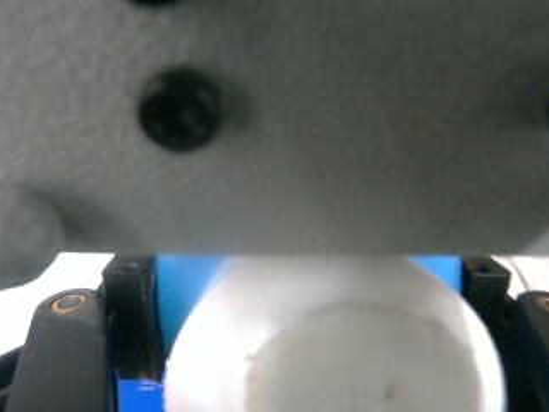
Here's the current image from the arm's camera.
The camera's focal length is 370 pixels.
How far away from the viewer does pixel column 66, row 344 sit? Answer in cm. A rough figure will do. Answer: 6
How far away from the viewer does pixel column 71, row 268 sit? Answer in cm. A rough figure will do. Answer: 34
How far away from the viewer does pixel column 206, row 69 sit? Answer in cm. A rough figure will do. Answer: 5
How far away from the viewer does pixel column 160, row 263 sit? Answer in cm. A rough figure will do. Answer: 8
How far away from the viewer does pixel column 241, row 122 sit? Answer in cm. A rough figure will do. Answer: 5
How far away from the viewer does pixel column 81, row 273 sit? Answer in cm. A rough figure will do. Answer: 34
